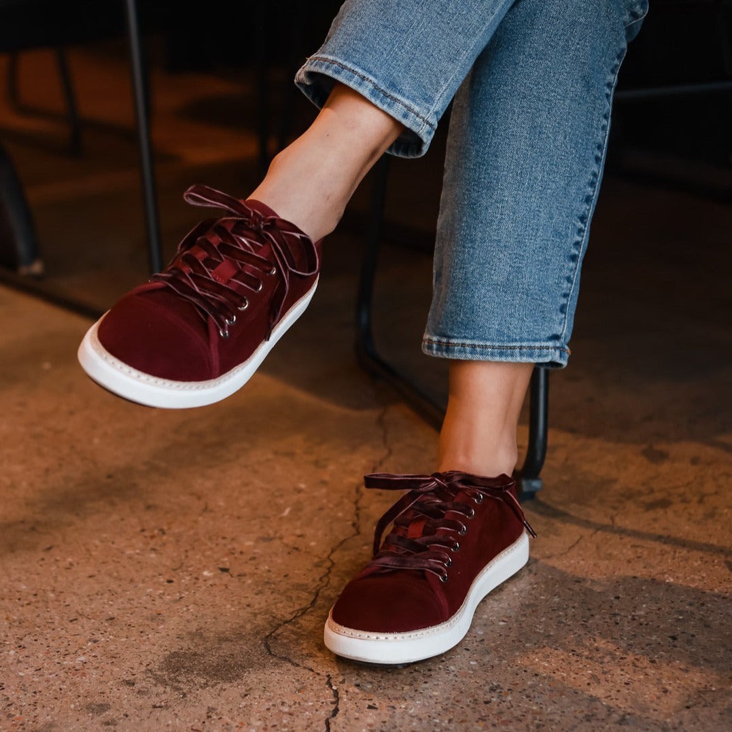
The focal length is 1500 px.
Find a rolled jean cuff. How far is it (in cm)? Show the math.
Location: (496, 351)
Edge pixels: (421, 345), (568, 357)
Span in the image = √((568 − 421)² + (357 − 345)²) = 147 px
True span ≈ 12.9 cm
Depth = focal length × true span ÷ span in the image = 1500 × 12.9 ÷ 147 = 131.6 cm
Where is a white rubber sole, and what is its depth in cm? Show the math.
Location: (169, 388)
Edge pixels: (96, 381), (303, 311)
Span in the image = √((303 − 96)² + (381 − 311)²) = 219 px
True span ≈ 17.7 cm
Depth = focal length × true span ÷ span in the image = 1500 × 17.7 ÷ 219 = 121.2 cm
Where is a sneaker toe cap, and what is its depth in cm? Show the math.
Location: (158, 338)
Edge pixels: (106, 314), (216, 374)
Span in the image = √((216 − 106)² + (374 − 314)²) = 125 px
True span ≈ 10.2 cm
Depth = focal length × true span ÷ span in the image = 1500 × 10.2 ÷ 125 = 122.4 cm
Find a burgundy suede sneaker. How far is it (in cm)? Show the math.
Location: (206, 308)
Edge pixels: (113, 391), (298, 229)
Span in the image = √((298 − 113)² + (391 − 229)²) = 246 px
True span ≈ 20.4 cm
Depth = focal length × true span ÷ span in the image = 1500 × 20.4 ÷ 246 = 124.4 cm
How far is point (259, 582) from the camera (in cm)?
137.3
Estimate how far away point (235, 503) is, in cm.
151.9
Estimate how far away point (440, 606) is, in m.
1.245
